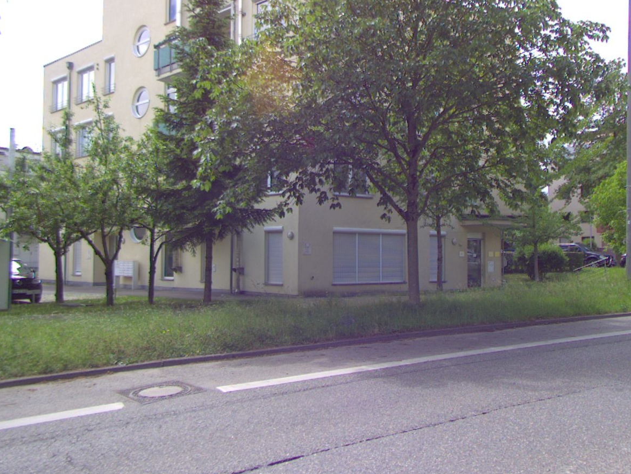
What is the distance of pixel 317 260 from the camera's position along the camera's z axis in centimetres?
1958

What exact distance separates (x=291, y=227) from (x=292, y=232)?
18cm

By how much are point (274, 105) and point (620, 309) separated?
353 inches

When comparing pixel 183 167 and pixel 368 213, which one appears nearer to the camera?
pixel 183 167

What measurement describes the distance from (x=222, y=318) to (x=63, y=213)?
5.45 meters

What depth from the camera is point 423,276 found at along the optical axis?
2226 centimetres

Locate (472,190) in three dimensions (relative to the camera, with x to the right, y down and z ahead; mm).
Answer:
(3991, -1144, 13354)

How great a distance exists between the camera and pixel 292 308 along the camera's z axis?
439 inches

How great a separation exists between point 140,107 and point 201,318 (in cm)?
2003

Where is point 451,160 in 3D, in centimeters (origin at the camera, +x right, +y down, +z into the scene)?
(357, -193, 1375)

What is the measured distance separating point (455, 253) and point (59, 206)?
16039 millimetres

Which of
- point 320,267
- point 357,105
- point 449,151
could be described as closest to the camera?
point 357,105

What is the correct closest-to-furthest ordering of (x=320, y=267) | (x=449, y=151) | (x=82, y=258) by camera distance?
(x=449, y=151) < (x=320, y=267) < (x=82, y=258)

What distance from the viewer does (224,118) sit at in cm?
888

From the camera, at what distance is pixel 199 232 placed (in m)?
14.7

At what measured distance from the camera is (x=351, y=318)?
932cm

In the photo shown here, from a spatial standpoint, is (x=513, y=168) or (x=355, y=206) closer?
(x=513, y=168)

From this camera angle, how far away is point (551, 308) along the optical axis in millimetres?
11294

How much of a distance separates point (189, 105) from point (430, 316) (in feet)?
28.4

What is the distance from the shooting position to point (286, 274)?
1929 centimetres

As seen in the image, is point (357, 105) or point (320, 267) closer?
point (357, 105)

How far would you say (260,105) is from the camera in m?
10.6

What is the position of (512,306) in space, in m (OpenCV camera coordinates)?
(4.16, 1.40, 11.06)
